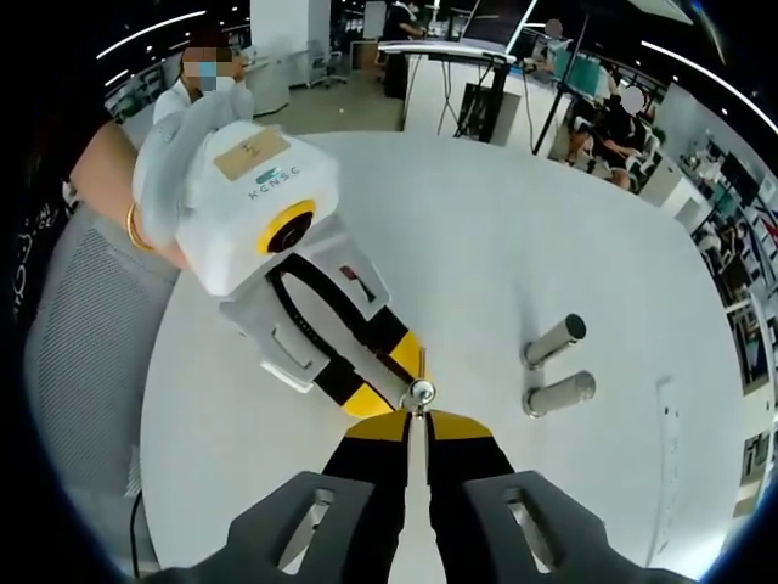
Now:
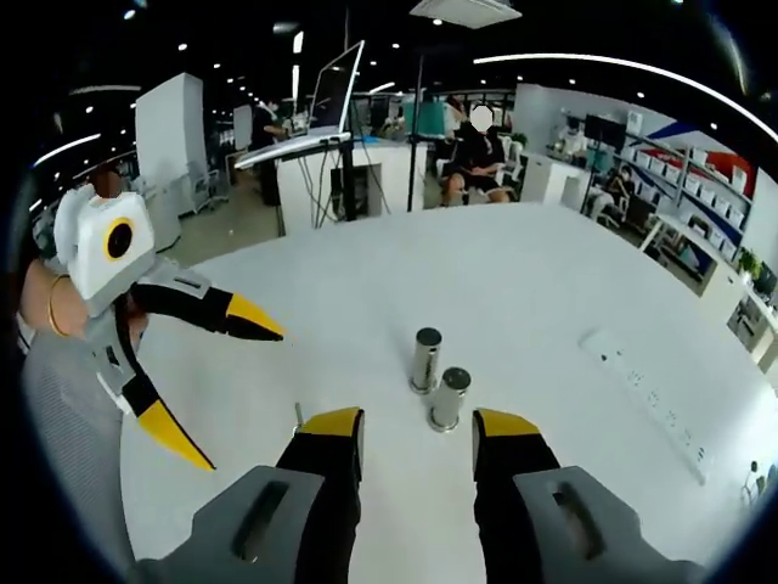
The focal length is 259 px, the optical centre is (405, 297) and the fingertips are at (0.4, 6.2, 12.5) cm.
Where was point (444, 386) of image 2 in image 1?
[571, 384]
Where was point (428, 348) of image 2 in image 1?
[569, 338]
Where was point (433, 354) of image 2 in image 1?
[570, 345]
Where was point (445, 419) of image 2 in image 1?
[544, 408]
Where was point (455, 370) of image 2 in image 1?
[586, 374]
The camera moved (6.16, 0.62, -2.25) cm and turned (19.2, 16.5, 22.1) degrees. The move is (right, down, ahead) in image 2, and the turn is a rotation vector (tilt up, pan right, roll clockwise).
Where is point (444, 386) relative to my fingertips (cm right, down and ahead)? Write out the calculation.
Same point in image 1: (571, 384)
Lens distortion: too large to triangulate
Estimated depth ≈ 16.0 cm
Right of the camera ≈ 2.6 cm
Down from the camera ≈ 5.8 cm
Offset = (right, down, depth) − fingertips = (2.6, 5.8, 16.0) − (0.4, 6.2, 12.5) = (2.2, -0.4, 3.5) cm
Would closing now pinch that exact spot? no
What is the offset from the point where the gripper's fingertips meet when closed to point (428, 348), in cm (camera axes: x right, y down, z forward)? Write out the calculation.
Same point in image 1: (569, 338)
Lens distortion: too large to triangulate
Estimated depth ≈ 18.4 cm
Right of the camera = (x − centre x) × depth ÷ focal length = (428 − 405) × 18.4 ÷ 259 = 1.6 cm
Down from the camera = (y − centre y) × depth ÷ focal length = (348 − 297) × 18.4 ÷ 259 = 3.6 cm
Offset = (right, down, depth) − fingertips = (1.6, 3.6, 18.4) − (0.4, 6.2, 12.5) = (1.2, -2.6, 5.9) cm
Would closing now pinch that exact spot? no
